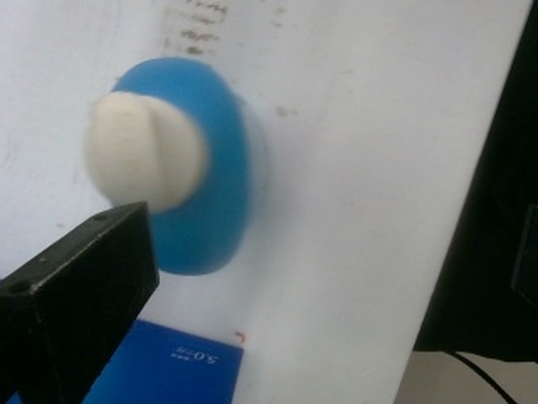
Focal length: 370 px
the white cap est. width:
3.2 centimeters
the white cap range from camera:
9.4 centimeters
